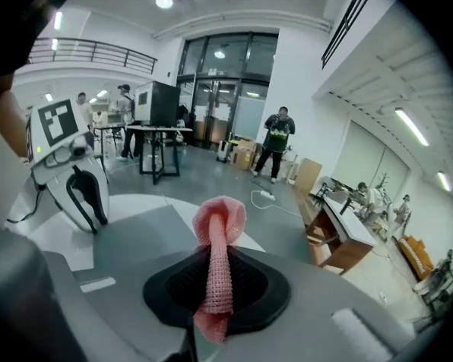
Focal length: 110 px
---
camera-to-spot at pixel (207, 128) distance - 4.00 metres
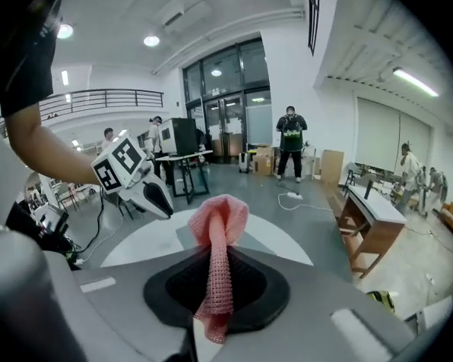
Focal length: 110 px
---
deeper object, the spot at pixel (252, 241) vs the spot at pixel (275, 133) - The spot at pixel (275, 133)
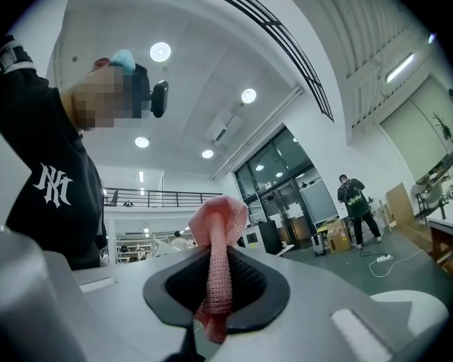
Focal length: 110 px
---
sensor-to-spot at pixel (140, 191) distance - 4.49 metres
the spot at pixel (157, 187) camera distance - 6.64 metres
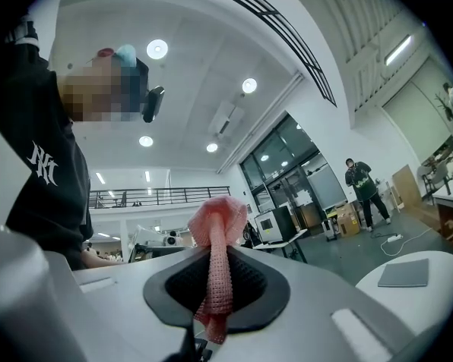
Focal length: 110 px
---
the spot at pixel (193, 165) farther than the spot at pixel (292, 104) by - 3.19 metres
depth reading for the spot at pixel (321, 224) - 3.22 metres
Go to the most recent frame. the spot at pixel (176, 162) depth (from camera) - 6.36 metres
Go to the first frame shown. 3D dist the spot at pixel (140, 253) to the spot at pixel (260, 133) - 3.57 metres
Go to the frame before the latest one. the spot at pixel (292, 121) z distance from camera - 3.76 metres
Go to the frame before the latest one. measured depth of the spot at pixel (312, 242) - 3.15 metres
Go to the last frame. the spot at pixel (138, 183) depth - 5.83 metres
